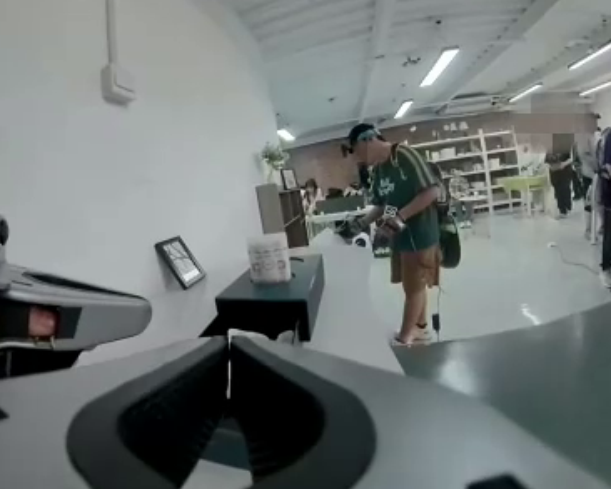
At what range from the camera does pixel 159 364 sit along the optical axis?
0.243 feet

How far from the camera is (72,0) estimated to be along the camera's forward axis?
0.26m

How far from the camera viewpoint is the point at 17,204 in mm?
238

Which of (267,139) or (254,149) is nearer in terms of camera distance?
(254,149)

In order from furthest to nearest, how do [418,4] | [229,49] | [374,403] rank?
[418,4] > [229,49] > [374,403]

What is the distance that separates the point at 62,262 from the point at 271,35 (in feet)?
9.16

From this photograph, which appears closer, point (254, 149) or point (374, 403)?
point (374, 403)

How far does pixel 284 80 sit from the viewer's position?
123.92 inches

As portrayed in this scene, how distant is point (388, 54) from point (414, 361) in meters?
3.40

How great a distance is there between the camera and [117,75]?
1.323 ft

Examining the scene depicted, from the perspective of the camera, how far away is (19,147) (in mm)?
229

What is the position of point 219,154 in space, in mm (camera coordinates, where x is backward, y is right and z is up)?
(-1039, -374, 407)

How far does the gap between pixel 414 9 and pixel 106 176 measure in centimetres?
317.7

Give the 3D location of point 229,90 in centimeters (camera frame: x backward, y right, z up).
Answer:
(-121.1, -38.7, 86.6)

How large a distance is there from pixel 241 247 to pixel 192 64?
0.89 metres

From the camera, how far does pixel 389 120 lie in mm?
4917

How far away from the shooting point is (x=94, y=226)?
40.8 centimetres

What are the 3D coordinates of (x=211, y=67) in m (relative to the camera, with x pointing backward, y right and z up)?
(-1.004, -0.423, 0.884)

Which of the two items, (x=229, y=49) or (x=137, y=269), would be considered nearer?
(x=137, y=269)

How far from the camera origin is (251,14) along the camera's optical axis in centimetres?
165.6

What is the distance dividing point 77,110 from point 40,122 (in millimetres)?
101

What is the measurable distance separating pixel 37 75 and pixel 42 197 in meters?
0.26

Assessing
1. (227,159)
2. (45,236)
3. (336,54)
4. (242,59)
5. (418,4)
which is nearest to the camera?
(45,236)
